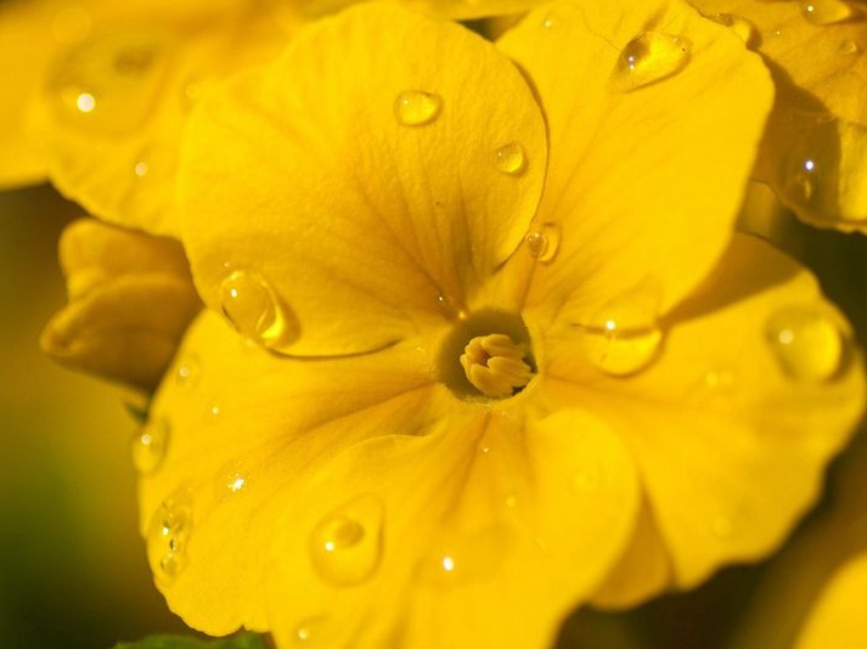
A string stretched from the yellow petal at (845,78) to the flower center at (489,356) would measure 18 millimetres.
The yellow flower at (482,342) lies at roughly 93 millimetres from the camera.
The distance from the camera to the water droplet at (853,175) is 88 millimetres.
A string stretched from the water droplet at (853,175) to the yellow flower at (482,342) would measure 17 millimetres.
